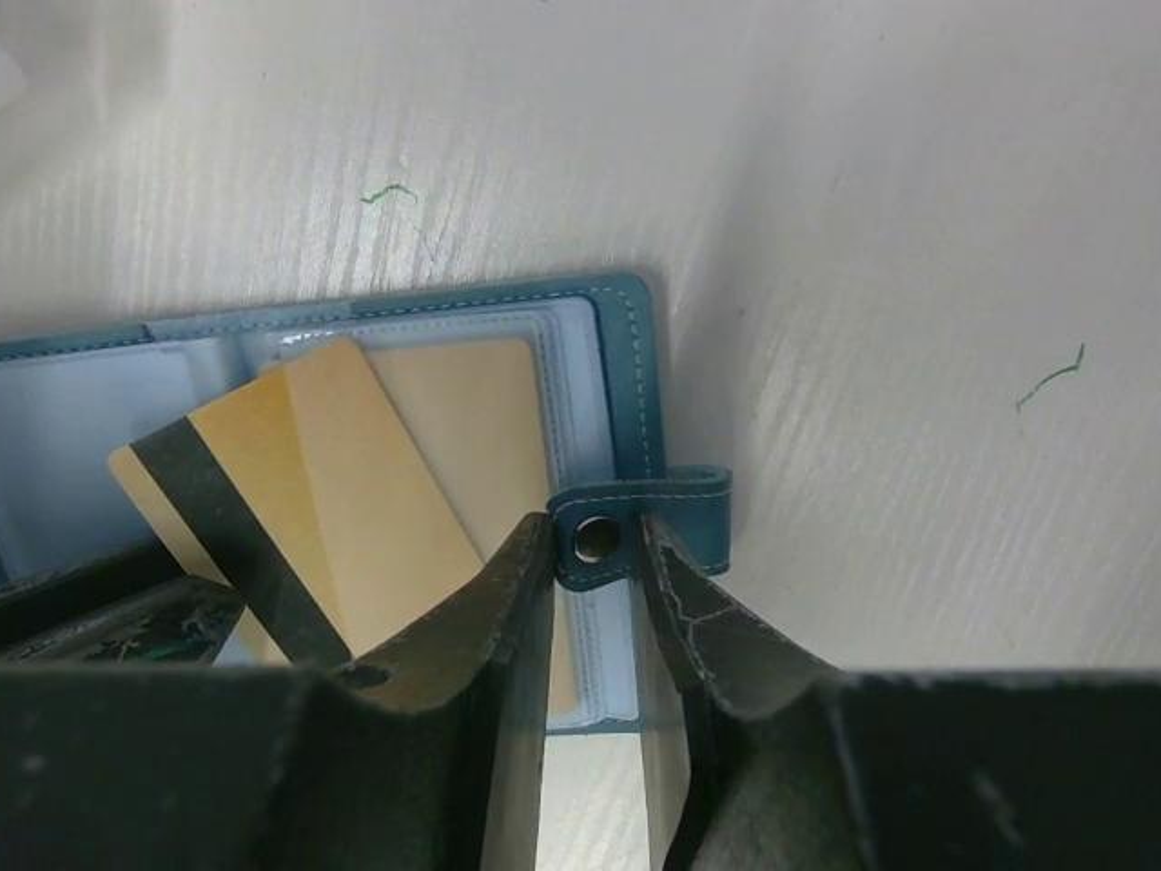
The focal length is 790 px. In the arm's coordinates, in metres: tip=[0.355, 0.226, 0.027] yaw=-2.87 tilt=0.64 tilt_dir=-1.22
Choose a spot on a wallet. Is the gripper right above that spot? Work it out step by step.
Wallet: pixel (6, 416)
Going straight down, the gripper lands at: (590, 520)
Gap right in the picture ≈ -0.125 m
Gap up in the picture ≈ 0.017 m
Picture right, in the arm's axes = (cos(yaw), sin(yaw)) = (cos(-2.87), sin(-2.87)) = (-0.963, -0.268)
Picture up, in the arm's axes = (-sin(yaw), cos(yaw)) = (0.268, -0.963)
Move = gap right · picture right + gap up · picture up = -0.125 · (-0.963, -0.268) + 0.017 · (0.268, -0.963) = (0.125, 0.017) m
Goal = tip + move = (0.355, 0.226) + (0.125, 0.017) = (0.480, 0.243) m
Distance to move = √(0.125² + 0.017²) = 0.126 m
Lined up (within 0.02 m)? 0.126 ≥ 0.02, so no
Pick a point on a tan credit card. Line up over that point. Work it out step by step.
Tan credit card: pixel (385, 458)
Going straight down, the gripper lands at: (590, 520)
Gap right in the picture ≈ -0.042 m
Gap up in the picture ≈ 0.011 m
Picture right, in the arm's axes = (cos(yaw), sin(yaw)) = (cos(-2.87), sin(-2.87)) = (-0.963, -0.268)
Picture up, in the arm's axes = (-sin(yaw), cos(yaw)) = (0.268, -0.963)
Move = gap right · picture right + gap up · picture up = -0.042 · (-0.963, -0.268) + 0.011 · (0.268, -0.963) = (0.043, 0.001) m
Goal = tip + move = (0.355, 0.226) + (0.043, 0.001) = (0.398, 0.227) m
Distance to move = √(0.043² + 0.001²) = 0.043 m
Lined up already (within 0.02 m)? 0.043 ≥ 0.02, so no
